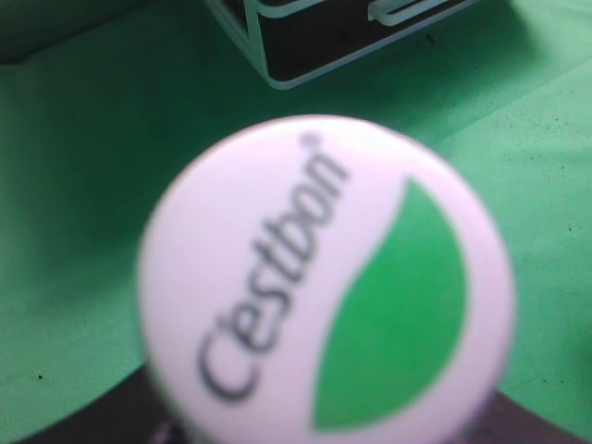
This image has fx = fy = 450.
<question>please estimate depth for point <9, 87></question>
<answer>about 54.1 cm</answer>
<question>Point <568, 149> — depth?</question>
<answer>about 45.3 cm</answer>
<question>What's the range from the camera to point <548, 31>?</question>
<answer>about 54.2 cm</answer>
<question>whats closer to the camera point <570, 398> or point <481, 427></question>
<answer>point <481, 427></answer>
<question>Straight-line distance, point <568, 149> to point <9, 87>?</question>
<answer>about 61.8 cm</answer>
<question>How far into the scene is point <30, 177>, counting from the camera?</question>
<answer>about 47.1 cm</answer>
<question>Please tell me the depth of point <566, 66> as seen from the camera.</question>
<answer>about 51.1 cm</answer>
